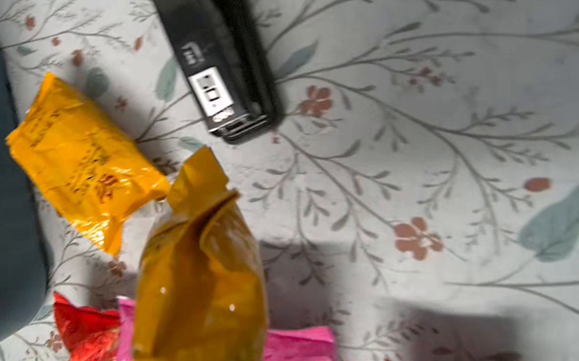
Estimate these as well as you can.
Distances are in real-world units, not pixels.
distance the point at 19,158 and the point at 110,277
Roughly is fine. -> 10 cm.
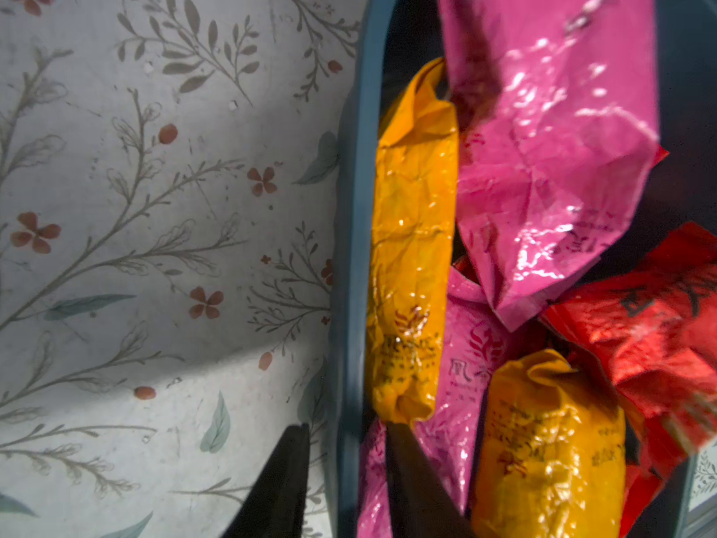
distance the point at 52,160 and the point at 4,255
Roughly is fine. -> 4 cm.
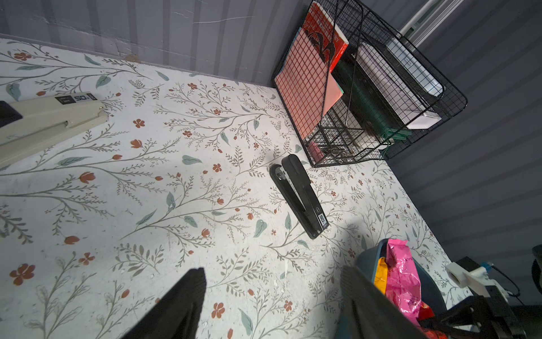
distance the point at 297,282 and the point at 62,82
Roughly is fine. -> 47 cm.
